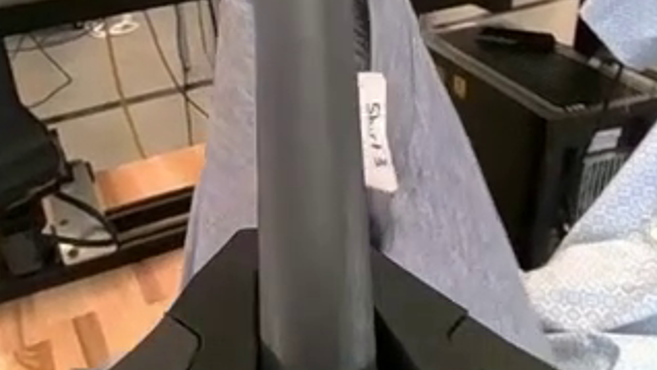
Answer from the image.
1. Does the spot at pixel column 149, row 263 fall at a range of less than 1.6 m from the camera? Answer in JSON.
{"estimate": true}
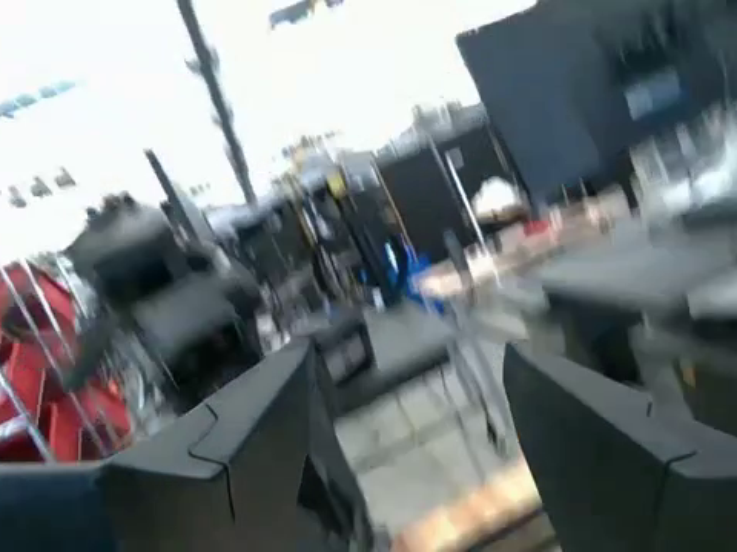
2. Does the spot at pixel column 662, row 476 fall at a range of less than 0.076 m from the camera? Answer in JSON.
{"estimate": true}
